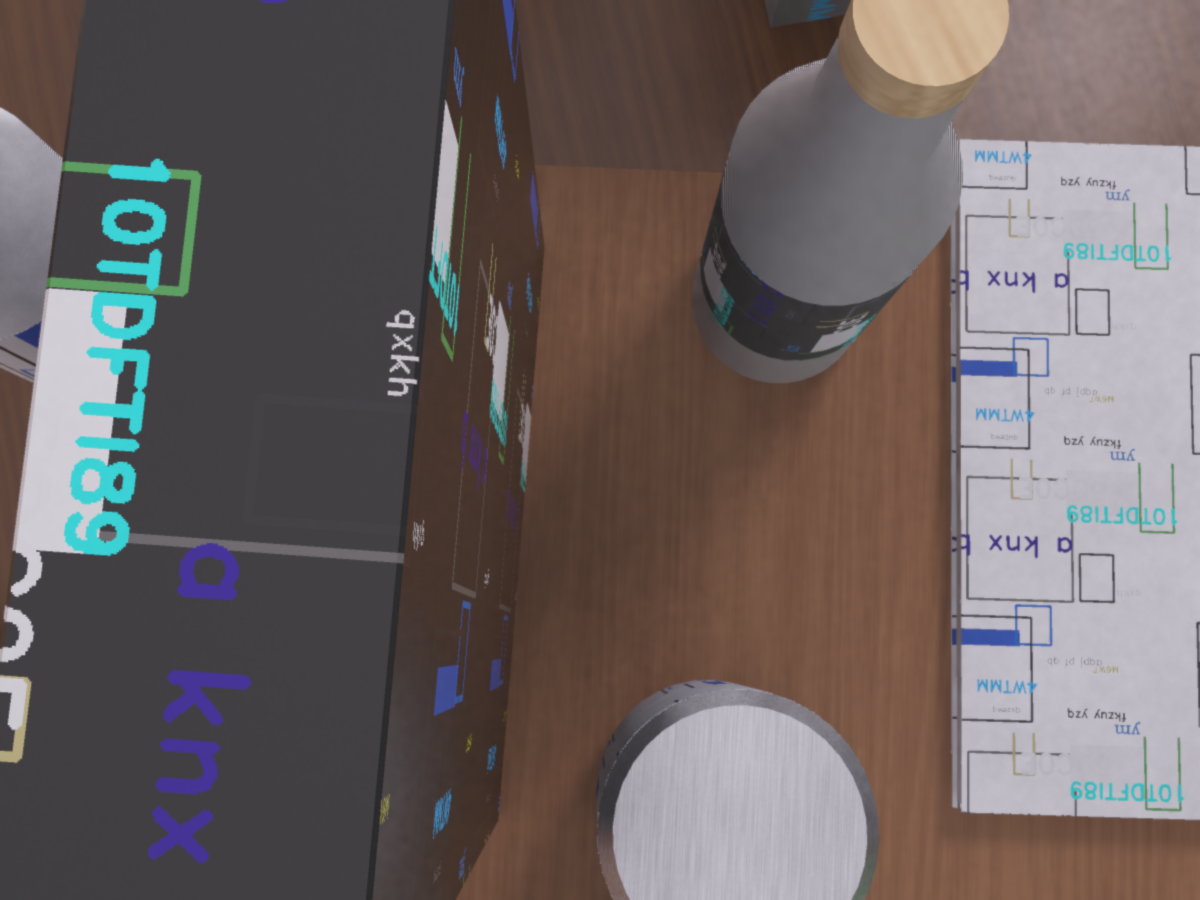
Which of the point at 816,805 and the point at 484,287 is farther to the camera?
the point at 816,805

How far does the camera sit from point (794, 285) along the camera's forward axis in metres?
0.38

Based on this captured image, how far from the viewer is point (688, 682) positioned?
18.70 inches

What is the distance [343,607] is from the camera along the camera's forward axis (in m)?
0.20

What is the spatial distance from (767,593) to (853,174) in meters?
0.20

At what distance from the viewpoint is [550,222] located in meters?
0.51

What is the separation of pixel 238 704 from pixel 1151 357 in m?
0.38

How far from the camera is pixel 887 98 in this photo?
28.4 centimetres

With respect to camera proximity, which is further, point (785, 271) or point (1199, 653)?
point (1199, 653)

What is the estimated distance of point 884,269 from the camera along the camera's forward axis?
0.36m

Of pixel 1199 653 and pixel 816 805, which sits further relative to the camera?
pixel 1199 653

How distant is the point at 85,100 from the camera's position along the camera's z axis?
0.681 ft

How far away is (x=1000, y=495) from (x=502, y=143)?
247 millimetres

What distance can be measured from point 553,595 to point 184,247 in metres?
0.30

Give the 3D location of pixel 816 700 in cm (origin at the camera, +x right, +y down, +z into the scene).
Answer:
(7.3, 8.5, 48.6)

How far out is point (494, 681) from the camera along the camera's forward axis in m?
0.41

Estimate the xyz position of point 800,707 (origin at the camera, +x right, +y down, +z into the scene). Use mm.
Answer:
(53, 68, 380)
